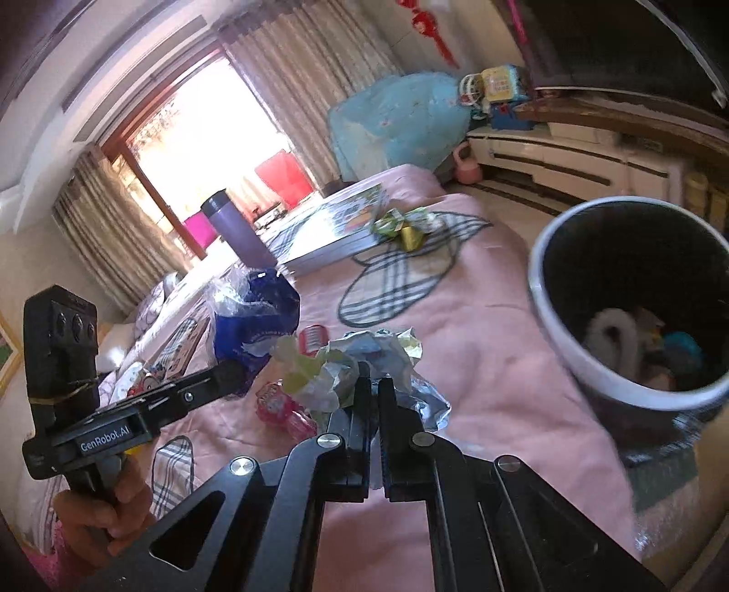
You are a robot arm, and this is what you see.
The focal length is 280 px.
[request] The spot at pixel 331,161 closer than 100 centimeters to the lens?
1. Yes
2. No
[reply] 2.
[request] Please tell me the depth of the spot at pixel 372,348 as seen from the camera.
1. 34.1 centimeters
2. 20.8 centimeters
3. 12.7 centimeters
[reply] 3.
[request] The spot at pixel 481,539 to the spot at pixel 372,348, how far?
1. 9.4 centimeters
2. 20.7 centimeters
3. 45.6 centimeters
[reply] 1.
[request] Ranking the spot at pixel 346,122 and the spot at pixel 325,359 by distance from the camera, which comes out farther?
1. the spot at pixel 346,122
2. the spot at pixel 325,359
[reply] 1.
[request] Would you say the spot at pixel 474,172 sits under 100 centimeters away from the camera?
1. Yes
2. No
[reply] 2.
